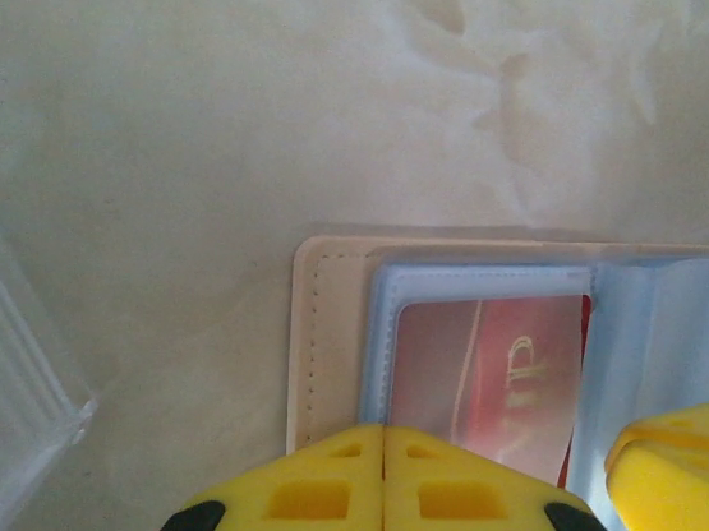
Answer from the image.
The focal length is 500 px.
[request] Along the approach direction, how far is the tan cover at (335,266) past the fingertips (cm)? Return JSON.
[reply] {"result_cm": 1.2}
